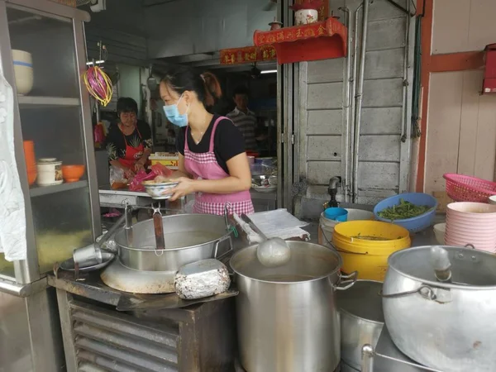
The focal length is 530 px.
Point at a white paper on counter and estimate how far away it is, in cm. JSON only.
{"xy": [274, 225], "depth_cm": 228.9}
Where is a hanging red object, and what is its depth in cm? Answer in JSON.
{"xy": [306, 41], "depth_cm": 382.6}
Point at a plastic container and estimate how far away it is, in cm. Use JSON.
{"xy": [368, 247], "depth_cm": 204.2}
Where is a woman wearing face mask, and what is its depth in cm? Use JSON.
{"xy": [205, 147], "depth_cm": 262.0}
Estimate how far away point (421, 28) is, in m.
3.575
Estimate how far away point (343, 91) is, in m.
3.858
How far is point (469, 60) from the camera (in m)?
3.482
